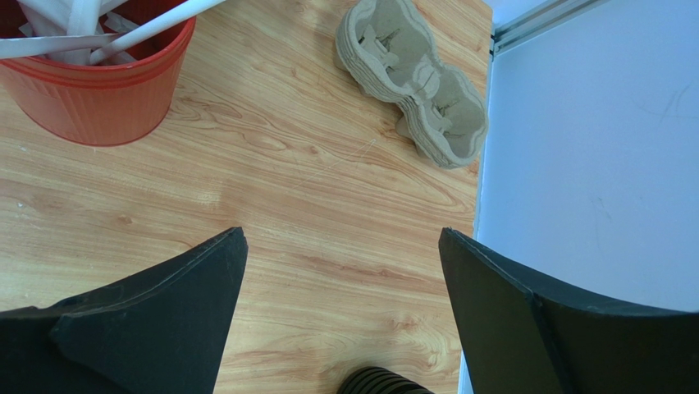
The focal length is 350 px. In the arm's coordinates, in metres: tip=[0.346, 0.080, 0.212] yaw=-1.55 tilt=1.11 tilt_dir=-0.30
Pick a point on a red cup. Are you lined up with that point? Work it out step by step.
Red cup: at (100, 104)
Going straight down, the gripper lands at: (228, 240)
Error right in the picture ≈ -0.096 m
Error up in the picture ≈ 0.070 m
Picture right, in the arm's axes = (cos(yaw), sin(yaw)) = (cos(-1.55), sin(-1.55)) = (0.021, -1.000)
Picture up, in the arm's axes = (-sin(yaw), cos(yaw)) = (1.000, 0.021)
Move = error right · picture right + error up · picture up = -0.096 · (0.021, -1.000) + 0.070 · (1.000, 0.021) = (0.068, 0.097) m
New position = tip + move = (0.346, 0.080) + (0.068, 0.097) = (0.414, 0.177) m
Distance to move = √(0.068² + 0.097²) = 0.118 m
Lined up (within 0.02 m)? 0.118 ≥ 0.02, so no
